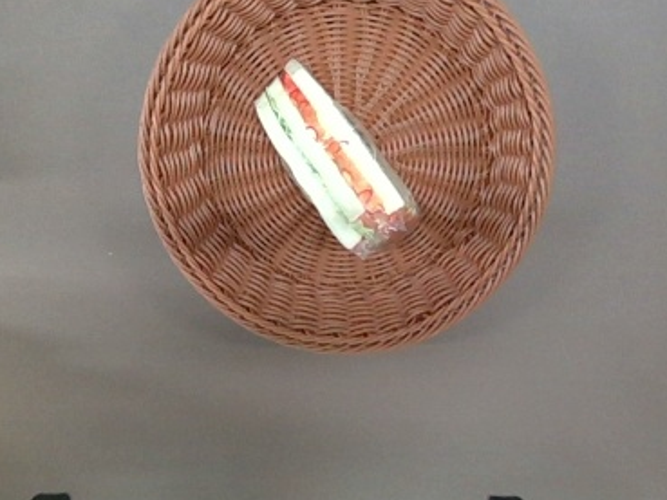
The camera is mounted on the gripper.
Question: Ranking point (22, 396) and the sandwich at (337, 159) by distance from the camera, which comes out farther?
Answer: point (22, 396)

Question: What's the range from the camera to the basket at (478, 74) (centimetres)? Digits only.
Answer: 51.7

Question: I'd like the distance from the camera to point (125, 37). In centimetres, please. Digits only.
Answer: 53.6

Question: In this picture, how far from the camera is point (212, 210) (centimetres)? Digits only.
Answer: 55.0

